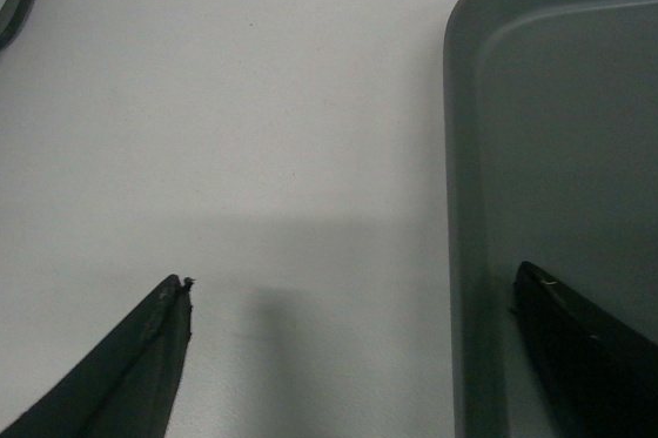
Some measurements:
**The gripper should point straight at the tray at x=578, y=125. How far must it move in each in-plane direction (inches)?**
Approximately 2.4 inches to the right and 0.9 inches up.

**Distance the end effector must still advance to come level with the tray at x=578, y=125 (inches)?**
That'd be 1.4 inches.

